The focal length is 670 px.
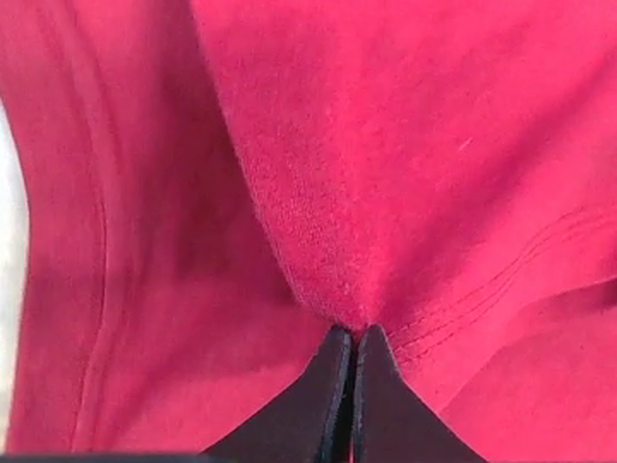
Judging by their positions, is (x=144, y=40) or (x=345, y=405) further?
(x=144, y=40)

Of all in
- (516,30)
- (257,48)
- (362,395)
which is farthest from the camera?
(516,30)

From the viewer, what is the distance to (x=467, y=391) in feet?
0.770

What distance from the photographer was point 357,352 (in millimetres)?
124

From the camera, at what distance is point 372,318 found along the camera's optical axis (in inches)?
6.90

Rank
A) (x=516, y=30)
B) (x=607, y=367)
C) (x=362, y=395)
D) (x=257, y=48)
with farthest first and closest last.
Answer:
(x=607, y=367), (x=516, y=30), (x=257, y=48), (x=362, y=395)

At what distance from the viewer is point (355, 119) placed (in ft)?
0.612

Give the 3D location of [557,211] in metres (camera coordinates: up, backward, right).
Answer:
(0.006, -0.207, 0.080)

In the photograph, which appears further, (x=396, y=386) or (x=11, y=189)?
(x=11, y=189)

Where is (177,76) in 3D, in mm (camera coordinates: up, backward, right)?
(41, -184, -34)

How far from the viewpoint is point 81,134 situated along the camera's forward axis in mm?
181

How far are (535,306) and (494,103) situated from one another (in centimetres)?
7.0

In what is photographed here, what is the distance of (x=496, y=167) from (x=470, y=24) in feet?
0.139

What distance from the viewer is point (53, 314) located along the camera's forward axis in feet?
0.623

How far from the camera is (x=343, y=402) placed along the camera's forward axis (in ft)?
0.333

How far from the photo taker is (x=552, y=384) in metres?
0.244

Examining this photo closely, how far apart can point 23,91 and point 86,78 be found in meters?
0.015

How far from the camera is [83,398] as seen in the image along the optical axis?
198mm

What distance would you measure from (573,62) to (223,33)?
0.108m

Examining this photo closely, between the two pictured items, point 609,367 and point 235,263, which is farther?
point 609,367

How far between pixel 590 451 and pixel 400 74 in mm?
178

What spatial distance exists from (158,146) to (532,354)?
0.149m

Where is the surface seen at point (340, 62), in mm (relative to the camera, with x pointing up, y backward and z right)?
(46, -183, 9)
